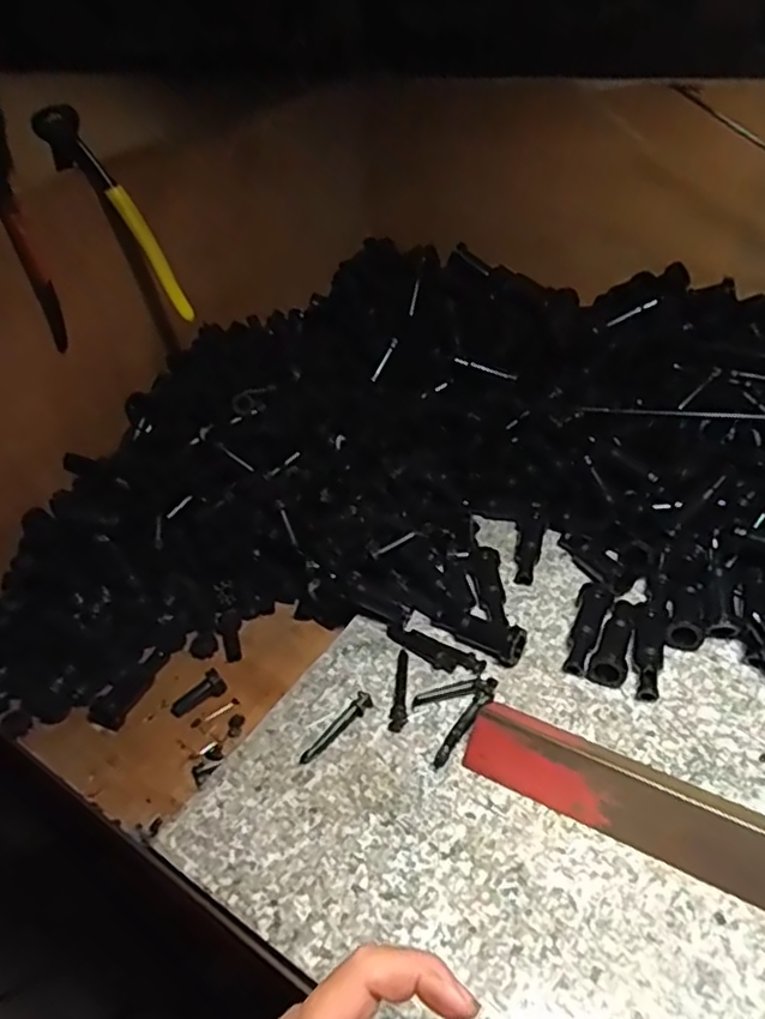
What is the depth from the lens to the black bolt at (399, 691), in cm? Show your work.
Edges: (406, 652), (395, 733)
True size across the line of sight ≈ 5.3 cm
Size in pixels = √((406 − 395)² + (733 − 652)²) = 82 px
Focal length ≈ 720 px
Depth = focal length × true size / size in pixels = 720 × 5.3 / 82 = 46.5 cm
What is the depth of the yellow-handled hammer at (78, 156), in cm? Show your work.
Edges: (46, 106), (183, 320)
True size across the line of sight ≈ 18.5 cm
Size in pixels = √((183 − 46)² + (320 − 106)²) = 254 px
Depth = focal length × true size / size in pixels = 720 × 18.5 / 254 = 52.4 cm
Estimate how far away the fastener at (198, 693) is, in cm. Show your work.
Edges: (176, 717), (221, 676)
True size across the line of sight ≈ 4.2 cm
Size in pixels = √((221 − 176)² + (717 − 676)²) = 61 px
Depth = focal length × true size / size in pixels = 720 × 4.2 / 61 = 49.6 cm
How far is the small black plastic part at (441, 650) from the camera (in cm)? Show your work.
Edges: (386, 632), (483, 672)
True size across the line of sight ≈ 7.1 cm
Size in pixels = √((483 − 386)² + (672 − 632)²) = 105 px
Depth = focal length × true size / size in pixels = 720 × 7.1 / 105 = 48.7 cm
